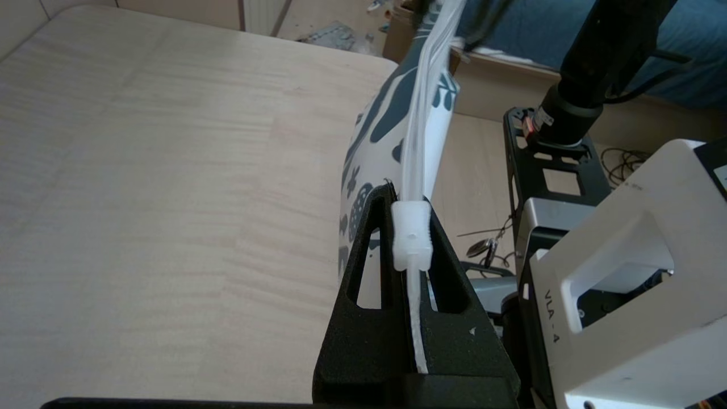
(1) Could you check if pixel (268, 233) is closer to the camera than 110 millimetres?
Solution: nope
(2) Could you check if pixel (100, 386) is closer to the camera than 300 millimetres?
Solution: yep
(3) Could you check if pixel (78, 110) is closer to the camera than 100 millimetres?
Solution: nope
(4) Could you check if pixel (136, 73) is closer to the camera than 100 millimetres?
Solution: nope
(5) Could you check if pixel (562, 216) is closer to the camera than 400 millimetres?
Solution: nope
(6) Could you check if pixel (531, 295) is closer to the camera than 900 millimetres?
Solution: yep
